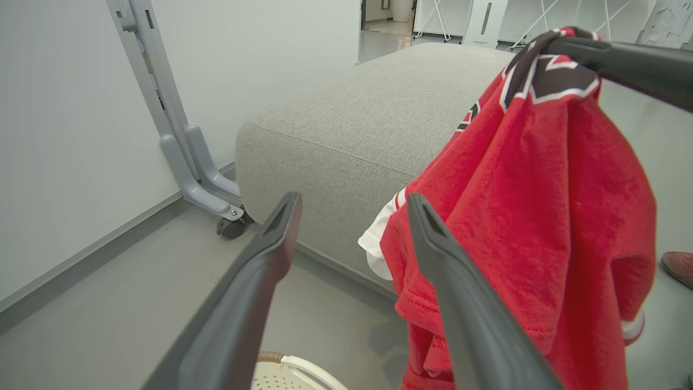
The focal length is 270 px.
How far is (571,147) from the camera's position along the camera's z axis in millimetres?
127

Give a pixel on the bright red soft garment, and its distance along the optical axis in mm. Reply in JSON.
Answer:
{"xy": [520, 206], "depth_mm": 141}

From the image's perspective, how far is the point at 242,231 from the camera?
0.69 m

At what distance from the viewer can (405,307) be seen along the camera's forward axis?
0.18 meters

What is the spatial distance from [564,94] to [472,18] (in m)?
3.29

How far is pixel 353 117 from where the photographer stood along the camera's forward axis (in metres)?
0.45

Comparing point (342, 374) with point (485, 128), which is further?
point (342, 374)

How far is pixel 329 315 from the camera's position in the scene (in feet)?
1.73

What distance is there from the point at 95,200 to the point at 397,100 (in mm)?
655

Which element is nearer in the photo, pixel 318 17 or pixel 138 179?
pixel 138 179

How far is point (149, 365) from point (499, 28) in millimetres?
3472

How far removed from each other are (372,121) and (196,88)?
0.50 meters

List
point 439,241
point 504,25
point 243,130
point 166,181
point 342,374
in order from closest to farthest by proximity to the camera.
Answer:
point 439,241 < point 342,374 < point 243,130 < point 166,181 < point 504,25

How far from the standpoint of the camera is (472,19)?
8.806 ft

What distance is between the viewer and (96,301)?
527 millimetres

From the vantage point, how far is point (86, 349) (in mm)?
455

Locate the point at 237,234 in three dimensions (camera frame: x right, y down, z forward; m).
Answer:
(-0.283, 0.124, 0.686)

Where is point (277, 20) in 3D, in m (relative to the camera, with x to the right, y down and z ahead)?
(-0.216, -0.524, 0.820)
